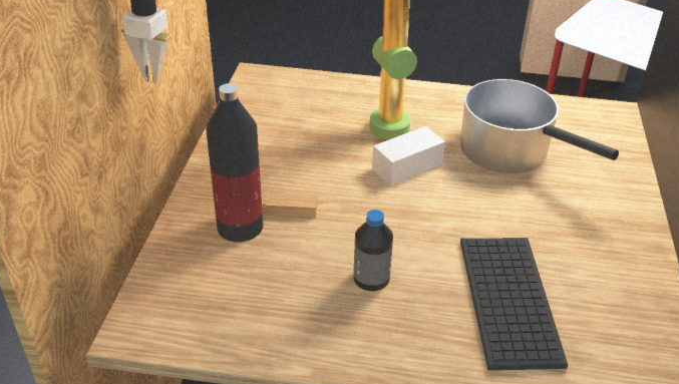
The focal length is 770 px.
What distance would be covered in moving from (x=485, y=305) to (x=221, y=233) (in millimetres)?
511

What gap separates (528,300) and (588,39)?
157.0 centimetres

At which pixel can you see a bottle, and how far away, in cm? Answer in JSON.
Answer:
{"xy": [373, 253], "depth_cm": 131.4}

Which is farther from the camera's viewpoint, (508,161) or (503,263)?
(508,161)

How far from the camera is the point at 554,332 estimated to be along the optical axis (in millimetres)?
1287

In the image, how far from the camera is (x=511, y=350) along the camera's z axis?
125.4 centimetres

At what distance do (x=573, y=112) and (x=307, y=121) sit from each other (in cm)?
63.5

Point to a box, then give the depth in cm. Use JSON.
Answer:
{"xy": [407, 155], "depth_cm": 158.3}

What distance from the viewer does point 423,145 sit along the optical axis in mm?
1611

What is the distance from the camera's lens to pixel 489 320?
1302 millimetres

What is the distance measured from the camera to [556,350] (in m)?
1.257

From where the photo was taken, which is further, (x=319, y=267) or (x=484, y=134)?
(x=484, y=134)

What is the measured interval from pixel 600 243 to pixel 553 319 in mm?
249

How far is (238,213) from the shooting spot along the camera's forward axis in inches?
55.95

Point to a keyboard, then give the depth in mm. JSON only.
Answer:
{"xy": [512, 305], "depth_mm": 1328}

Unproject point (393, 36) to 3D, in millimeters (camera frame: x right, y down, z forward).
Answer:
(111, -319, 1581)

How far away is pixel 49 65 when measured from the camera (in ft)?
3.909

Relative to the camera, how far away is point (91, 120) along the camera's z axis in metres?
1.357

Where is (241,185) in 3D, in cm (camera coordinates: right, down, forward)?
(-17.5, -1.1, 138.3)

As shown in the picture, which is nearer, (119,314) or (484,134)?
(119,314)

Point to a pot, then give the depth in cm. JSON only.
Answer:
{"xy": [515, 113], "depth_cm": 176.5}
